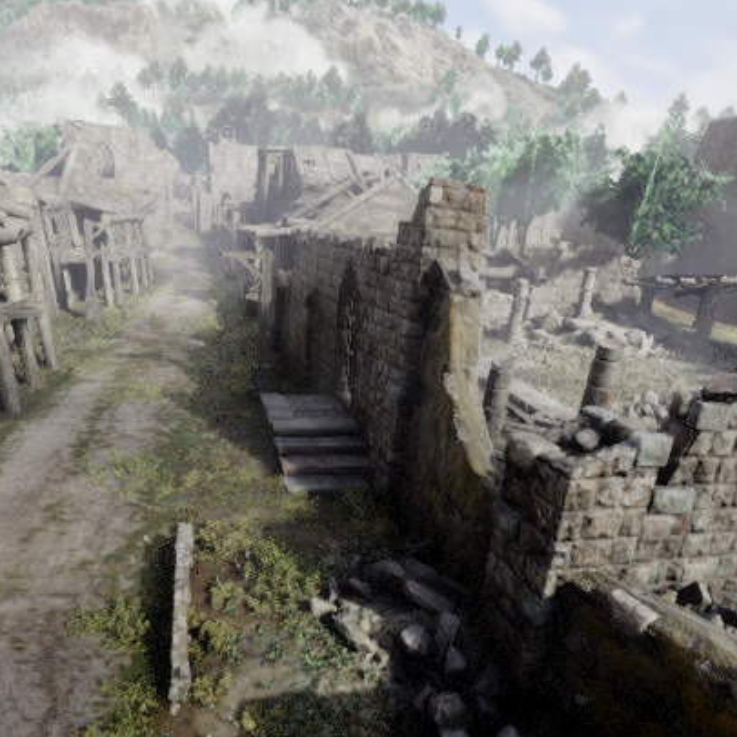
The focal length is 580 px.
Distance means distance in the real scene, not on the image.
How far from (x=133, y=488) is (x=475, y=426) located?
746 cm

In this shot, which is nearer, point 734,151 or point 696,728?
point 696,728

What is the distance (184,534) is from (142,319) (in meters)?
21.9

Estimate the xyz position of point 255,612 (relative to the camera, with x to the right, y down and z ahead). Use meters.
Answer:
(-1.93, 4.14, 9.37)

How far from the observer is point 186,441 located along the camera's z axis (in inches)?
598

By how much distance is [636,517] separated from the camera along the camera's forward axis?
7643mm

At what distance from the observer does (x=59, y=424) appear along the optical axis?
14984 millimetres

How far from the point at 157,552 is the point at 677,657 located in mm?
8471

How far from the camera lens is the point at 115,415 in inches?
636

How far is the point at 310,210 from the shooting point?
39.1 meters

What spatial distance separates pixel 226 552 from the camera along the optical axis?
1073 cm

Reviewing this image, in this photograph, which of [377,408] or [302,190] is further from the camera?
[302,190]

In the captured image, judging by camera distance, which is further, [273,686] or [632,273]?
[632,273]

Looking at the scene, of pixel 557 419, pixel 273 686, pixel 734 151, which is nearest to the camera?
pixel 273 686

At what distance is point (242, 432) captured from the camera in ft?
54.2

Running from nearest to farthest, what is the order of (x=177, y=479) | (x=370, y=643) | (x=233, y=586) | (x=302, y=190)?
(x=370, y=643) → (x=233, y=586) → (x=177, y=479) → (x=302, y=190)

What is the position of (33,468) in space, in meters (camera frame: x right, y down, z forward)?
(-7.58, 2.26, 12.52)

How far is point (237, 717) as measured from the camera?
7455 mm

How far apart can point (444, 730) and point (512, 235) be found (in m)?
57.4

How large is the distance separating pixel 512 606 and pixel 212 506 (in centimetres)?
689

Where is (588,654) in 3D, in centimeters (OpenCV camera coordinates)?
(276, 361, 717)

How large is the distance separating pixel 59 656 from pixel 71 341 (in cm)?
1898

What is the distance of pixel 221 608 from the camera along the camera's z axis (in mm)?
9377
